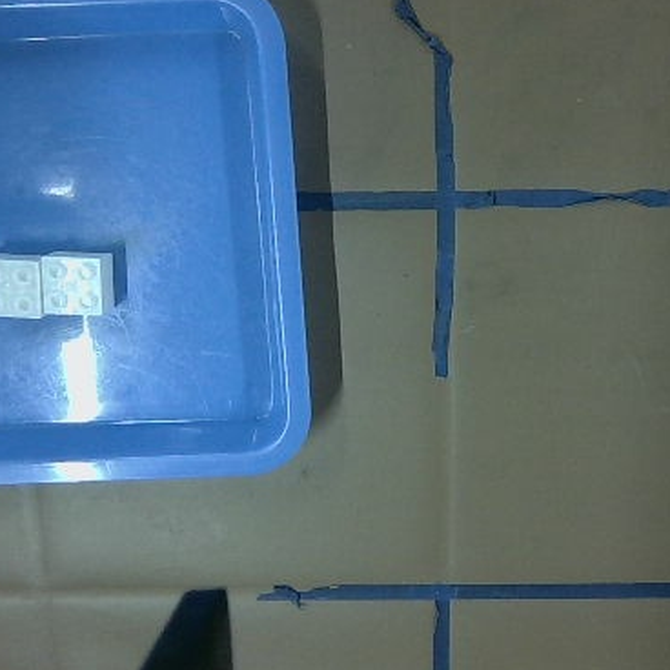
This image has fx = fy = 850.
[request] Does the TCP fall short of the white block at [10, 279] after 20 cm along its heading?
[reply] Yes
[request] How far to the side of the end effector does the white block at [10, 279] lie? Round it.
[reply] Left 23 cm
